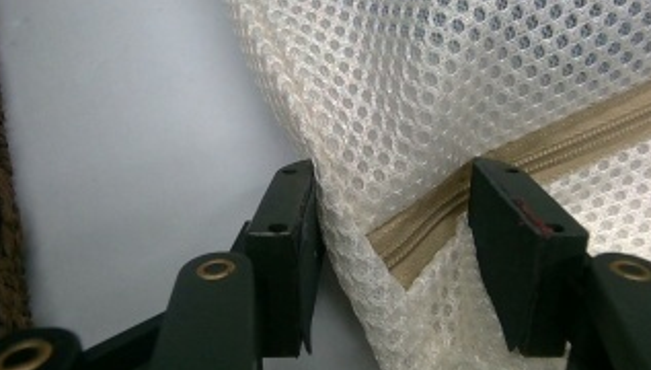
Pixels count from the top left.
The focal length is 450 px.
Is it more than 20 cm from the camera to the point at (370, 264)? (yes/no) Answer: no
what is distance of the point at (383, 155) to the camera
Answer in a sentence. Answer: The camera sees the point at (383, 155) at a depth of 9.1 cm.
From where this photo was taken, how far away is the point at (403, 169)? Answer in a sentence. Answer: The camera sees the point at (403, 169) at a depth of 9.0 cm.
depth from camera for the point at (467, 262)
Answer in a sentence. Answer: In camera coordinates, the point at (467, 262) has a depth of 9.0 cm.
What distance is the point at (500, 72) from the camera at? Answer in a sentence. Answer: The point at (500, 72) appears at a camera distance of 9.7 cm.
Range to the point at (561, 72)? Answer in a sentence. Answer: Measured from the camera, the point at (561, 72) is 9.8 cm away.
